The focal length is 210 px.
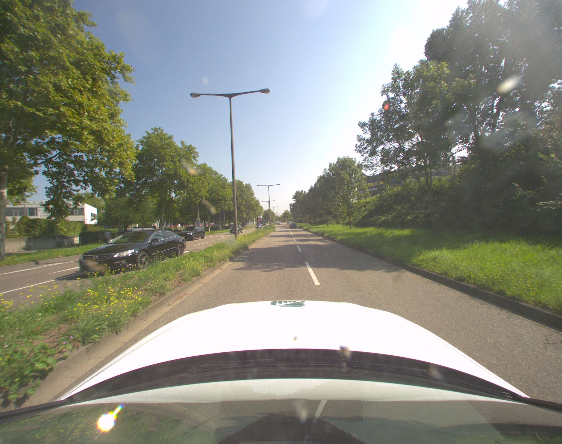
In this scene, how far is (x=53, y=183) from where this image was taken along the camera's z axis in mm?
14581

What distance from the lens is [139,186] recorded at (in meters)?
25.4

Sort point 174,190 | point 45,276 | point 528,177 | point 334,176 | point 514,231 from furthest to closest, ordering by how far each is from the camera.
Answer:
point 174,190
point 334,176
point 528,177
point 514,231
point 45,276

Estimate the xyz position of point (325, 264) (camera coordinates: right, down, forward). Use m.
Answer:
(1.42, 1.52, 7.37)

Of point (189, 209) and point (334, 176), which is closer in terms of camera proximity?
point (334, 176)

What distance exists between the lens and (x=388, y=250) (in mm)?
8397

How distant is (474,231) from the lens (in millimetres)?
11275

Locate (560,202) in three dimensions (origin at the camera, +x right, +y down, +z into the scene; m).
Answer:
(9.41, -0.61, 7.17)

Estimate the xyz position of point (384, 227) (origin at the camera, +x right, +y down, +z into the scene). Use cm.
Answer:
(1046, 65, 2199)

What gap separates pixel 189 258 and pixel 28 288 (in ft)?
13.3

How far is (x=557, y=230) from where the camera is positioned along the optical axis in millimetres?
8243

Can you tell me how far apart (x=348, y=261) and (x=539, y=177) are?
1038 centimetres

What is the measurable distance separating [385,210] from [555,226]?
19761 mm

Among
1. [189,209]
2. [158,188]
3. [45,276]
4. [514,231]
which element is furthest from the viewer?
[189,209]

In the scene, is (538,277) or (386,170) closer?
(538,277)

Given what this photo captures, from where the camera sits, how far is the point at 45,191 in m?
15.2

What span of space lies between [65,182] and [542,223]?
27.5 m

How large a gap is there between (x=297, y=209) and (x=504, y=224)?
62.9m

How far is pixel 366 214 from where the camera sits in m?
28.8

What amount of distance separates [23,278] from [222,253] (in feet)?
21.6

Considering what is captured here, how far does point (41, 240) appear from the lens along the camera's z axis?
20.7 m

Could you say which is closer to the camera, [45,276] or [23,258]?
[45,276]

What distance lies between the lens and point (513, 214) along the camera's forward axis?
944cm
